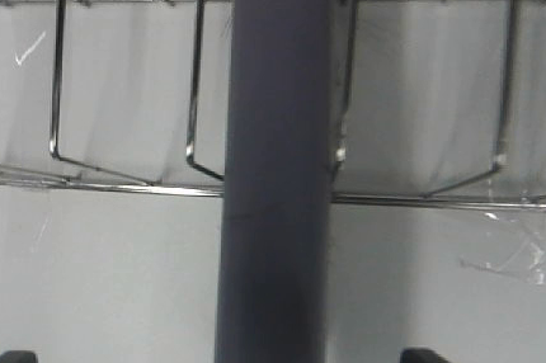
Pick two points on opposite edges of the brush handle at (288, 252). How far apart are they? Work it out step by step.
Actual span: about 2.8 cm
Edge pixels: (221, 251), (325, 254)
Apparent span = sqrt((325 - 221)^2 + (254 - 251)^2) = 104 px
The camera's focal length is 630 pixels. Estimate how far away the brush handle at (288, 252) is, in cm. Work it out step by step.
Depth = focal length * actual span / apparent span = 630 * 2.8 / 104 = 17.0 cm
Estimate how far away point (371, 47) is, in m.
0.258
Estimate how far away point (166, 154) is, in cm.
27.4
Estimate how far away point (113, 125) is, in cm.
27.7
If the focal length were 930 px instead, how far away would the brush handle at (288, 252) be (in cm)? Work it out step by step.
Depth = focal length * actual span / apparent span = 930 * 2.8 / 104 = 25.0 cm
